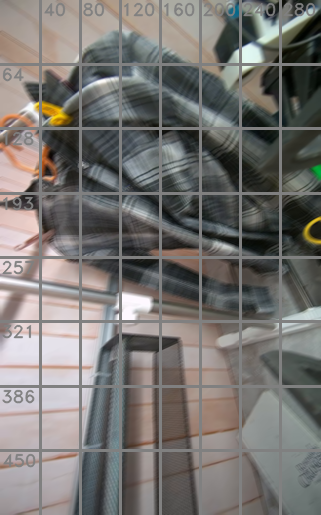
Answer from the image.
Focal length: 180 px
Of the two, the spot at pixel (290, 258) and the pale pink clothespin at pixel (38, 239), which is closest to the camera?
The pale pink clothespin at pixel (38, 239)

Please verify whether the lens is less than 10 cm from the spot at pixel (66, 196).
No

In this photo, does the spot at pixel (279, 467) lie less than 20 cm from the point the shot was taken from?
No

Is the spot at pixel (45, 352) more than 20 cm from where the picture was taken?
Yes

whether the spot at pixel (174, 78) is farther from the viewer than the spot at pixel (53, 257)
No

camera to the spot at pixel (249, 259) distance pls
40.6 cm

